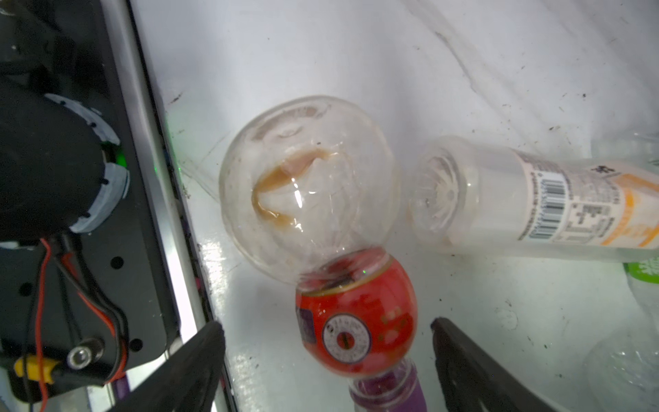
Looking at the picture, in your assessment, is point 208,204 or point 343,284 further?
point 208,204

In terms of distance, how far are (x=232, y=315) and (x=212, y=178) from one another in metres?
0.073

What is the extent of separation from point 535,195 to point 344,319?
0.306ft

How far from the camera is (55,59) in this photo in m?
0.115

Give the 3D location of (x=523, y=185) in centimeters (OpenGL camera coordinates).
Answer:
(8.4, 0.5, -9.8)

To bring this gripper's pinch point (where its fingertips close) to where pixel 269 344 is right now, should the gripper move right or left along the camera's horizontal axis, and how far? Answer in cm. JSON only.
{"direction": "left", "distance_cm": 3.1}

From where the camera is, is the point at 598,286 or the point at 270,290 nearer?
the point at 270,290

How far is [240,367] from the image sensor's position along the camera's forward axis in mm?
127

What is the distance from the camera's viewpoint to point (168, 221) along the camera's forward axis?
0.409 feet

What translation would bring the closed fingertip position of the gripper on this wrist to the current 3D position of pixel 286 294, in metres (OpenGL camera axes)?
(-0.022, -0.001, -0.040)

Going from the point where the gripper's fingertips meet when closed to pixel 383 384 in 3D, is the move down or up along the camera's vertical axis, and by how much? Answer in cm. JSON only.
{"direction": "down", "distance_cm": 2.3}

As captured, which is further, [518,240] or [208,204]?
[208,204]

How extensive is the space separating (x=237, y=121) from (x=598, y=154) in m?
0.265

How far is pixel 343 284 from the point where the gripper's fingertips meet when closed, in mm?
21

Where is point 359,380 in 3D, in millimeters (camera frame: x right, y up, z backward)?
(15, -74, -101)

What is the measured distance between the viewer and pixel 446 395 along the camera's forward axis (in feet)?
0.276

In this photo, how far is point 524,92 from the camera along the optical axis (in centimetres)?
17.1

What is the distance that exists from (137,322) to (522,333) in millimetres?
232

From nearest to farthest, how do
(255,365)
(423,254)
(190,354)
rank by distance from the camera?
(190,354) → (255,365) → (423,254)

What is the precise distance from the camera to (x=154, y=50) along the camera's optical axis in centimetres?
13.3

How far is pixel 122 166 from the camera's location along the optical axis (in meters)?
0.117

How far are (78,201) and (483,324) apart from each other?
0.235 metres

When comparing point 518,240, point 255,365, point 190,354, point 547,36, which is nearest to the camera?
point 190,354

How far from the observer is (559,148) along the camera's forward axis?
6.77 inches

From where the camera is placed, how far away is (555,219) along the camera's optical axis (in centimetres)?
9.9

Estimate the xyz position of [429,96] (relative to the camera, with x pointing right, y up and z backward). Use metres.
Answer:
(0.071, 0.066, -0.158)

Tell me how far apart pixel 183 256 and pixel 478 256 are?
0.600ft
